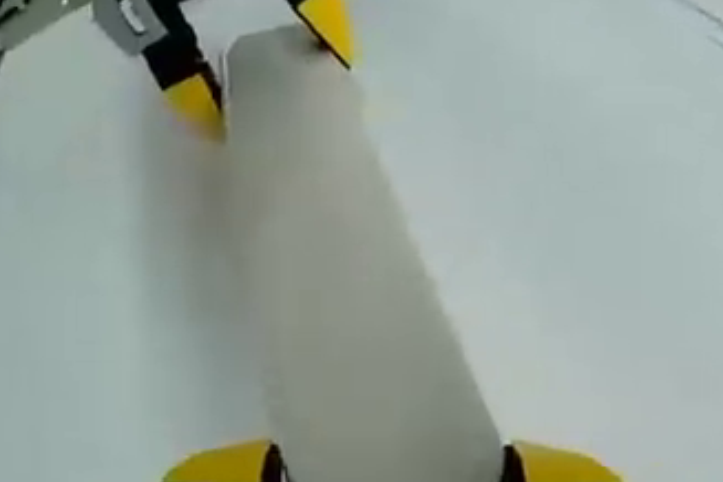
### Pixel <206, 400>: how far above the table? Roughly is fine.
About 0 cm

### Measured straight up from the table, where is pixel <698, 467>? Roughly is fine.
About 0 cm

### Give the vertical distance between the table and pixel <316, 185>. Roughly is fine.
About 3 cm

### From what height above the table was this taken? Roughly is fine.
About 15 cm

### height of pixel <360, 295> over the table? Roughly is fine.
About 3 cm

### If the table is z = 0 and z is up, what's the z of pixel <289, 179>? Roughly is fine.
About 3 cm

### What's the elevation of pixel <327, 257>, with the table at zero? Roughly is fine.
About 3 cm

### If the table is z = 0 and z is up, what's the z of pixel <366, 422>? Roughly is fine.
About 4 cm

